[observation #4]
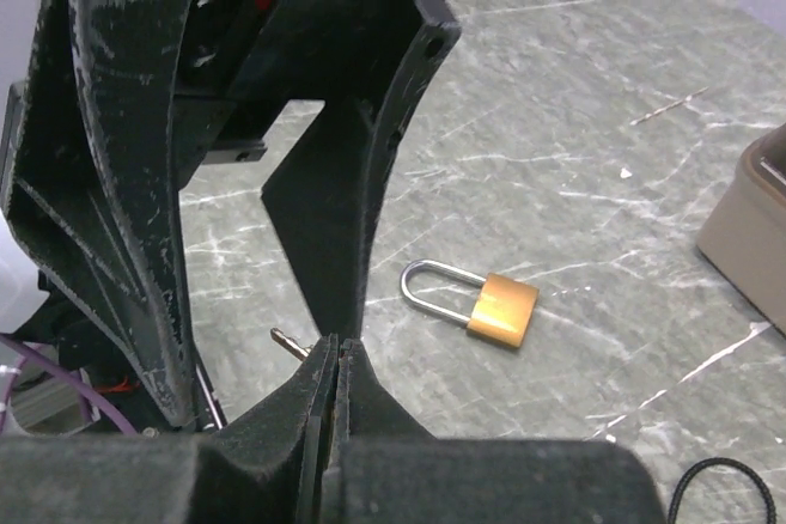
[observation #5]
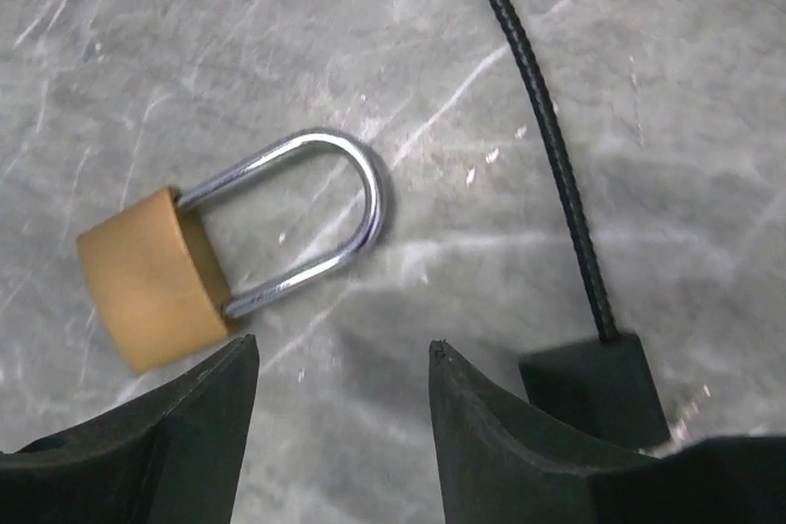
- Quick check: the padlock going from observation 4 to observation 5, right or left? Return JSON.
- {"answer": "left"}
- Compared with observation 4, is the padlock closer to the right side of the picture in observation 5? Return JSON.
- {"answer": "no"}
